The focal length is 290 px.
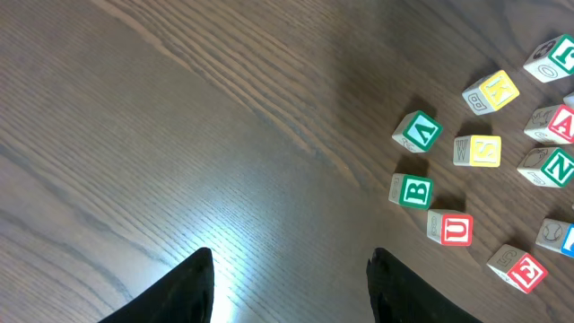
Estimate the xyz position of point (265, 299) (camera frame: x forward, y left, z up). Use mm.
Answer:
(313, 26, -148)

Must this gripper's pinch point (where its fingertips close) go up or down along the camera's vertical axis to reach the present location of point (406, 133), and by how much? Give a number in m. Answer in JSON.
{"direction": "up", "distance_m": 0.062}

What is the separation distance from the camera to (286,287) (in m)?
0.313

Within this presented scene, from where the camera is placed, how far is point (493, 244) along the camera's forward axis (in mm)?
311

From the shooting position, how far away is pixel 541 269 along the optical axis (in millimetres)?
281

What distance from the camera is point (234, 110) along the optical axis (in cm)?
31.3

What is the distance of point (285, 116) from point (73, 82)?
235mm

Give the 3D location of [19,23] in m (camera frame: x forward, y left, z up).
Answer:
(0.314, 0.293, 0.150)

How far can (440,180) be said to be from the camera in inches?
12.26

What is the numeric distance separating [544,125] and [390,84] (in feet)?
0.506

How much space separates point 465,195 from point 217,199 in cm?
26.6

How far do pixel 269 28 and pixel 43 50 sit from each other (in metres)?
0.248

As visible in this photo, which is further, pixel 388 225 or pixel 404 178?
pixel 388 225

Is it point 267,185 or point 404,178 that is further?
point 267,185

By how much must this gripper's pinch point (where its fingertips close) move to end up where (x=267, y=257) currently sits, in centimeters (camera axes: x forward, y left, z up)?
(21.8, 2.2, -6.9)

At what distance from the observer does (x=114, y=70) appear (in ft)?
1.029

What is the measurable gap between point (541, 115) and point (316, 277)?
289 millimetres

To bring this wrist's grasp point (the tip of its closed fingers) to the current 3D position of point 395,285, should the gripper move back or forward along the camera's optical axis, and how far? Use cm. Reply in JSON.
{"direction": "back", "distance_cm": 2.3}

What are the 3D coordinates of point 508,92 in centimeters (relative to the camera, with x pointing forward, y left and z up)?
(28.0, -21.4, 6.7)

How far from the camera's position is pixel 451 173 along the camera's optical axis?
0.311 meters

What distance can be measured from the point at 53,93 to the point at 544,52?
51.6 cm

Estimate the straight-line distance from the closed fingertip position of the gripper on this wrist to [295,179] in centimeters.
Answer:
21.8

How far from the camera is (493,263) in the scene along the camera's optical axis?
30.3cm

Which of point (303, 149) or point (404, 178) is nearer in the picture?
point (404, 178)

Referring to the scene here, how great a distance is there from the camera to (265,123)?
0.312m
